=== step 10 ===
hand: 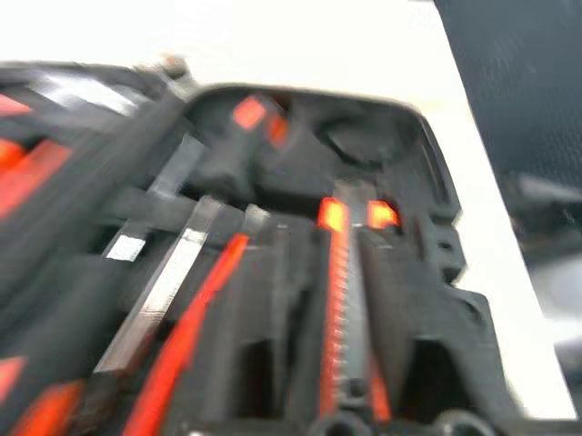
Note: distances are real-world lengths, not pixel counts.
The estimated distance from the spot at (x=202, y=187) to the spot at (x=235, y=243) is 39 mm.
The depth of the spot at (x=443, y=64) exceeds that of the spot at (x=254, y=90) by 113 mm.
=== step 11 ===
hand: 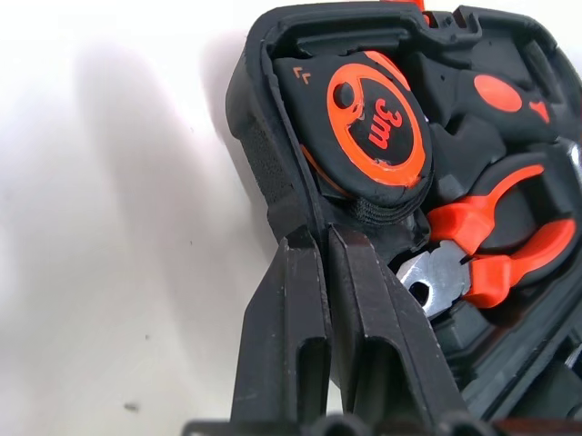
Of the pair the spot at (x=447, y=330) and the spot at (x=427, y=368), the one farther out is the spot at (x=447, y=330).
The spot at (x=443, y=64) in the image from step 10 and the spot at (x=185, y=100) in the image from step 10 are 257 mm apart.
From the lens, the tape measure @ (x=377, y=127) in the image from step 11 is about 113 mm away.
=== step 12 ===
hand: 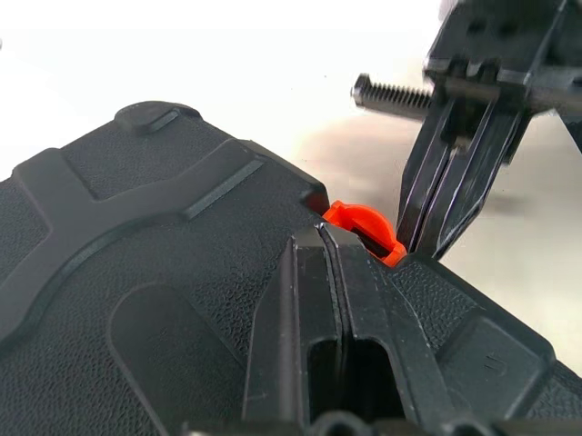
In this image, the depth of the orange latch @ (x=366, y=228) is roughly 126 mm.
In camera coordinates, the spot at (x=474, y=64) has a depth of 119 mm.
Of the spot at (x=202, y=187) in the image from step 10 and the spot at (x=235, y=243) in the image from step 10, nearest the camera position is the spot at (x=235, y=243) in the image from step 10.
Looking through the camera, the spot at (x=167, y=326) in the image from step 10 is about 113 mm away.
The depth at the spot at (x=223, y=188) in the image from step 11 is 126 mm.
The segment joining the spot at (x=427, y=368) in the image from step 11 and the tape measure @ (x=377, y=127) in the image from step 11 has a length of 77 mm.
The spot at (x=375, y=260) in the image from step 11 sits 77 mm from the camera.
